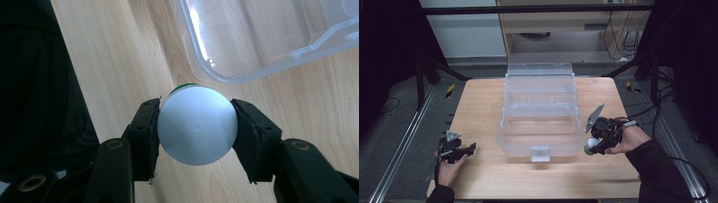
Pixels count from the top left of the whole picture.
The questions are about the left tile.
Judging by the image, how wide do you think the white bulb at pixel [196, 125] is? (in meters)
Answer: About 0.038 m.
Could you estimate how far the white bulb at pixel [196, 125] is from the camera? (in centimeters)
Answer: About 8.4 cm.
